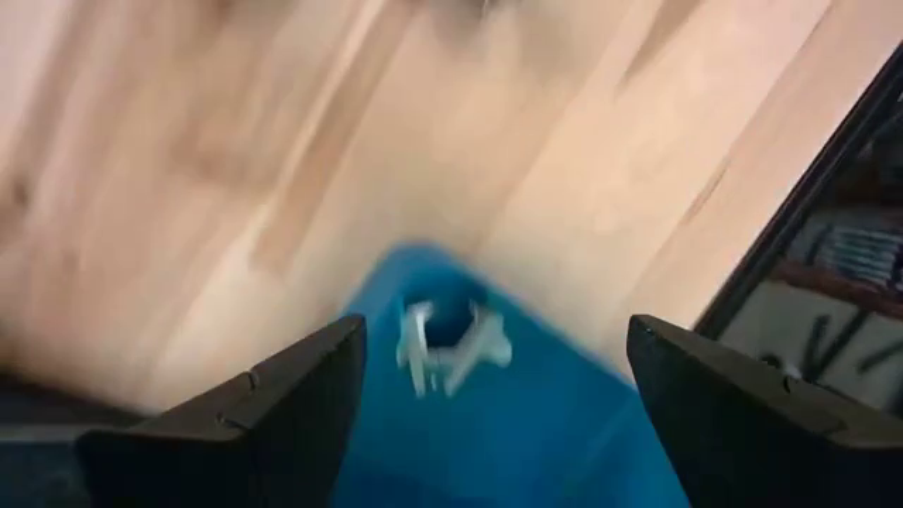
Input: Please say whether the blue bin @ (541, 439) lies to the right of the robot's hand.
Output: yes
Input: Ignoring left-right and up-down, how far ahead of the fingers along the tool axis is the blue bin @ (541, 439)? Give it in millimetres.
Output: 115 mm
